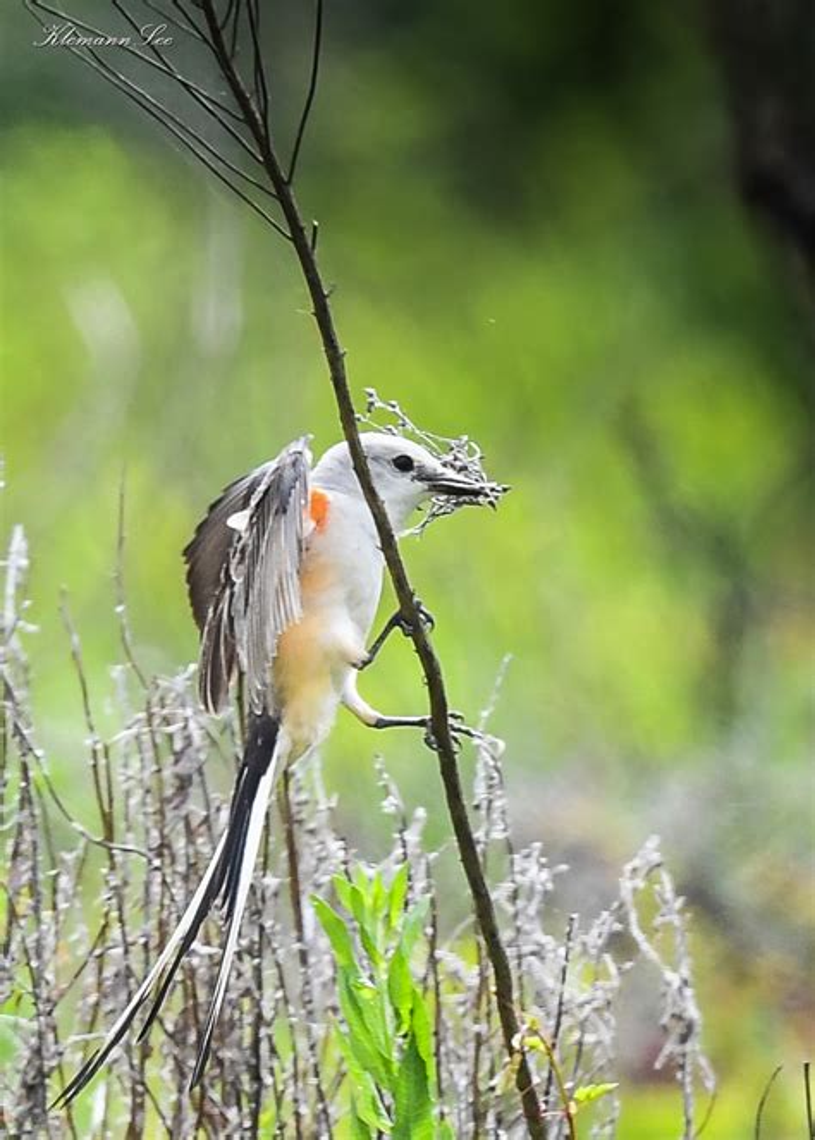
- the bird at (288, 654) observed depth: 106.2 centimeters.
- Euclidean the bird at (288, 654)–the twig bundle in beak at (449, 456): 9.6 centimeters.
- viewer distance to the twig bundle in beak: 106.4 centimeters.
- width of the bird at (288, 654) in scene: 9.5 centimeters.
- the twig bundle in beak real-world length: 6.4 centimeters.
